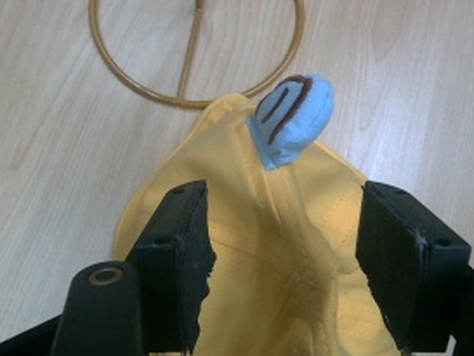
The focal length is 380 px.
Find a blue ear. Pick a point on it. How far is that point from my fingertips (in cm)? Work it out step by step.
Where the fingertips would meet: pixel (282, 225), depth ~ 11.4 cm
Blue ear: pixel (287, 124), depth ~ 13.4 cm
Forward = object depth - fingertip depth = 13.4 - 11.4 = 2.0 cm
Right of the fingertips ~ 0.4 cm
Down from the fingertips ~ -3.4 cm
Straight-line distance = sqrt(forward**2 + right**2 + down**2) = sqrt(2.0**2 + 0.4**2 + (-3.4)**2) = 4.0 cm
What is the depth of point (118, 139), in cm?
26.3
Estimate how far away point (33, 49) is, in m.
0.271
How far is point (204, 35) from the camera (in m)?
0.283
